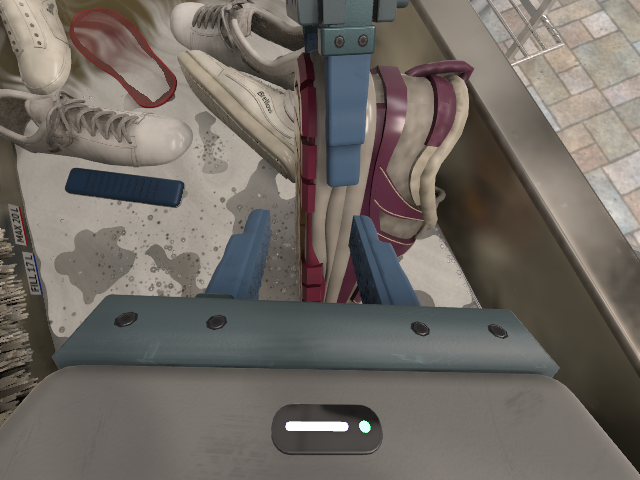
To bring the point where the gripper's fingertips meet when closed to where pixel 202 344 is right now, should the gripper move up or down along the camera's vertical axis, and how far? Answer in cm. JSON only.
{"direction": "down", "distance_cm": 3.0}

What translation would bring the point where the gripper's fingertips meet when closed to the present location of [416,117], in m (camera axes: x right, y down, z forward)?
(0.069, -0.074, 0.026)

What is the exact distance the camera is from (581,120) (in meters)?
1.124

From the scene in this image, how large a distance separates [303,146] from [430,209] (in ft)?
0.383

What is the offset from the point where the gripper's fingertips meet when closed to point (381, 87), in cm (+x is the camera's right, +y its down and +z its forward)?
(4.6, -9.3, 2.4)

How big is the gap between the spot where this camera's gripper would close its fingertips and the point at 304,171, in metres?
0.046

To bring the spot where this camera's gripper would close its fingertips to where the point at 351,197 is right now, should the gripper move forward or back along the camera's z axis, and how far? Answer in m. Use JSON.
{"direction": "forward", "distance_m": 0.045}

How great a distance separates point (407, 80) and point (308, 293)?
0.178 metres

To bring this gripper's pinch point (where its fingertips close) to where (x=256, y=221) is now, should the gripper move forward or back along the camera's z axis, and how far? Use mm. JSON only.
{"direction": "back", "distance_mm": 22}

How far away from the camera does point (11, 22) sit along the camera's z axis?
1.387ft

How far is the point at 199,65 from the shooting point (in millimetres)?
380

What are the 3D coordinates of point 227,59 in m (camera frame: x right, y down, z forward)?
(-0.139, -0.271, 0.429)

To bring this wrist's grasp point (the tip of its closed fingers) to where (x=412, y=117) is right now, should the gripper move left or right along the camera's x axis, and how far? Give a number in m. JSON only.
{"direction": "right", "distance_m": 0.066}

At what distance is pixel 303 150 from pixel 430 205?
0.112m

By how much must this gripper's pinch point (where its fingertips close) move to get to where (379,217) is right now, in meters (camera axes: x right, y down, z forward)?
(0.052, -0.011, 0.061)

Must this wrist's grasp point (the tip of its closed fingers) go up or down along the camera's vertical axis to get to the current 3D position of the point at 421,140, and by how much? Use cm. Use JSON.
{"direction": "up", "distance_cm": 6.1}

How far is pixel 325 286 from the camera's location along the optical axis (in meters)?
0.257

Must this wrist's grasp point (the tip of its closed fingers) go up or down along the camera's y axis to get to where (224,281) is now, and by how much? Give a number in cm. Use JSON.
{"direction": "down", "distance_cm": 2.2}

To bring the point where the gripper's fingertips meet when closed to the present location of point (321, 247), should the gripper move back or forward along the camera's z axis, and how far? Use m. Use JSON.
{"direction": "forward", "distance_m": 0.067}

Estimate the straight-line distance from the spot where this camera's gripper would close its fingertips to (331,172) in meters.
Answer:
0.040
